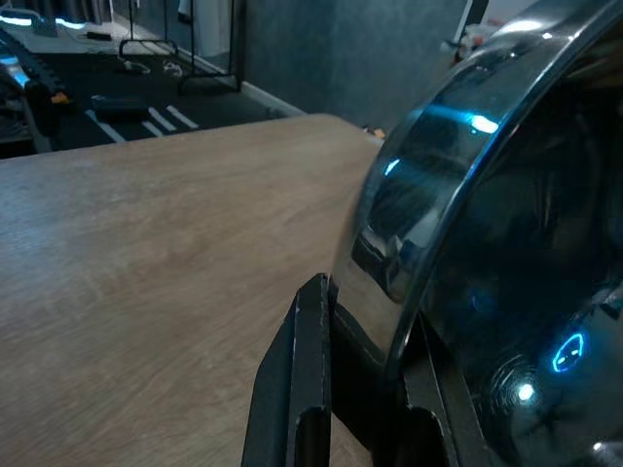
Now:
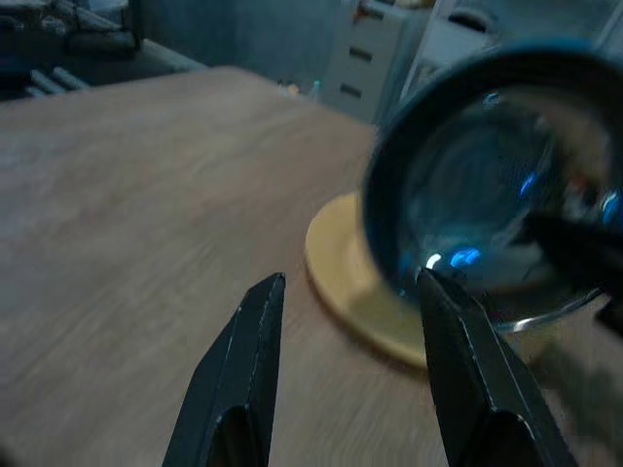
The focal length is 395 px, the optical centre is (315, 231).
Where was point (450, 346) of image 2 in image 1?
on the gripper
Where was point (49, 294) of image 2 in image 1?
[129, 342]
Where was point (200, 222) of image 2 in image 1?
[282, 278]
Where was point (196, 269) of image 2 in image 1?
[274, 331]
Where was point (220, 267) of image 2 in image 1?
hidden
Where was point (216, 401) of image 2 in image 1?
on the gripper
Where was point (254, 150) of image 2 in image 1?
[343, 202]
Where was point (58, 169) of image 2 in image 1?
[156, 210]
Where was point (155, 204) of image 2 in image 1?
[240, 254]
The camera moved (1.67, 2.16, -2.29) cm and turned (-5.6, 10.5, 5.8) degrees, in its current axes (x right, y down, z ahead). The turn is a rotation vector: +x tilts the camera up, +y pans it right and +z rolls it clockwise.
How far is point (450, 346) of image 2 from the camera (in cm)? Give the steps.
Match in image 1: it moves with the camera, so can't triangulate
Estimated depth ≈ 8.0 cm
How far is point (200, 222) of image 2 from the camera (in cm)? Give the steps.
Match in image 1: (282, 278)
Lens distortion: small
Without the rotation = (282, 278) rotated by (5.6, -10.5, -5.8) degrees = (211, 247)
Parallax in y = 247 − 222 = 25 px
Pixels from centre = 247 − 231 = 16 px
Depth = (focal length × move down − pixels from centre × move ahead) / parallax = (395 × 2.16 − 16 × (-2.29)) / 25 = (853.2 − (-36.64)) / 25 = 889.84 / 25 = 35.6 cm
